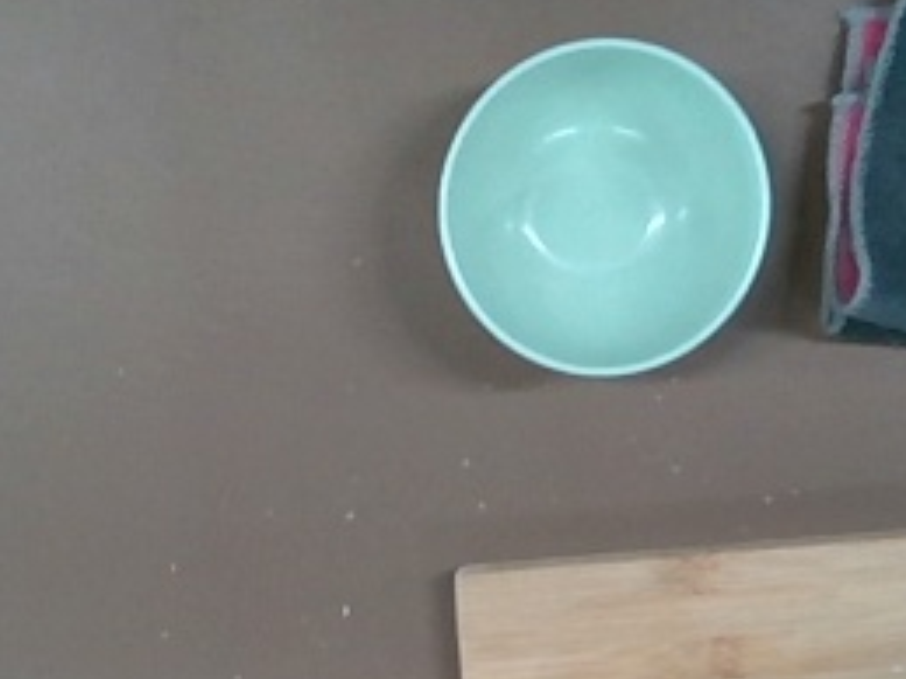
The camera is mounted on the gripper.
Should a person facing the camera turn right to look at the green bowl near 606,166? no
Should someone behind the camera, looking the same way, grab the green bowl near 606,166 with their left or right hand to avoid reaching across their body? right
